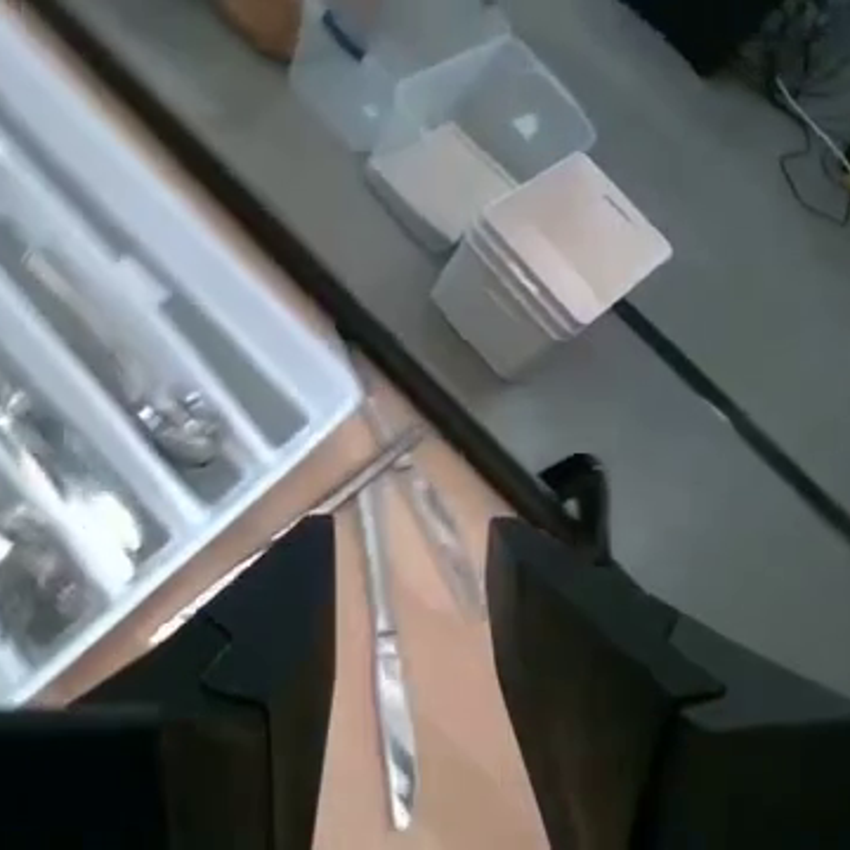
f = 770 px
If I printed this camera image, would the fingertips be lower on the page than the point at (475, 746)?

No.

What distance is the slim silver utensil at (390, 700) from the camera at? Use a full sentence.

The camera sees the slim silver utensil at (390, 700) at a depth of 460 millimetres.

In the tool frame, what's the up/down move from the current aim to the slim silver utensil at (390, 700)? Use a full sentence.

In the gripper's frame, the slim silver utensil at (390, 700)'s up/down displacement from the approach line is 262 millimetres down.

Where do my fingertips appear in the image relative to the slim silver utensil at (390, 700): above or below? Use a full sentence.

The fingertips appear above the slim silver utensil at (390, 700) in the image.

